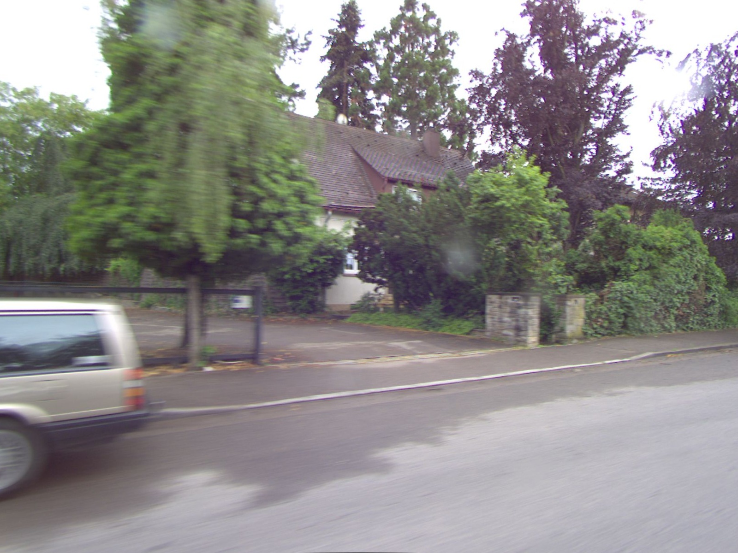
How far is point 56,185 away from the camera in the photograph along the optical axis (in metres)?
28.6

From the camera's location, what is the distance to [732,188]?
64.5 feet

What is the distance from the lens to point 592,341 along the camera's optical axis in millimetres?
12611

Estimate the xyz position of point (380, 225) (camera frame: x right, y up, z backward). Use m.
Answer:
(0.41, 1.70, -15.75)

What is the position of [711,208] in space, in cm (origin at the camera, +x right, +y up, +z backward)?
(1656, 317, -2219)

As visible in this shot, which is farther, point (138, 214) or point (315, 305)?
point (315, 305)

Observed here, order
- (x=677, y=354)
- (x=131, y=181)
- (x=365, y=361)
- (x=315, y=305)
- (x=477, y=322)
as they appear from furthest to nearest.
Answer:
1. (x=315, y=305)
2. (x=477, y=322)
3. (x=677, y=354)
4. (x=365, y=361)
5. (x=131, y=181)

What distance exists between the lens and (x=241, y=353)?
835 centimetres

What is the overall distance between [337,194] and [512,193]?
9.23 m

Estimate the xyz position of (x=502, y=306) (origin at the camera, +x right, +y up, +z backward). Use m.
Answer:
(3.71, -0.80, -12.66)

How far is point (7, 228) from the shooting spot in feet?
86.0

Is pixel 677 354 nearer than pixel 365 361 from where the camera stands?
No

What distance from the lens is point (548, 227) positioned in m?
15.2

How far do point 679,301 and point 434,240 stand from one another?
9.41 m

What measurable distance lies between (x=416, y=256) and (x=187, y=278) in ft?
24.3

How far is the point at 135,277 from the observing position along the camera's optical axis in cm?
2499

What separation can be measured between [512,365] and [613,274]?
8.20 meters

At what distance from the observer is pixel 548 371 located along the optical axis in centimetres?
870

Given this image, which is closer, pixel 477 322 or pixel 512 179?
pixel 512 179

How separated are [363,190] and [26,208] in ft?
71.8

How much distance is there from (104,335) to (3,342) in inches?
26.2

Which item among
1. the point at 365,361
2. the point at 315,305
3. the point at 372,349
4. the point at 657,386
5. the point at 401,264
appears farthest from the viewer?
the point at 315,305

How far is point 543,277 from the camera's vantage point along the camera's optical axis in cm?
1380
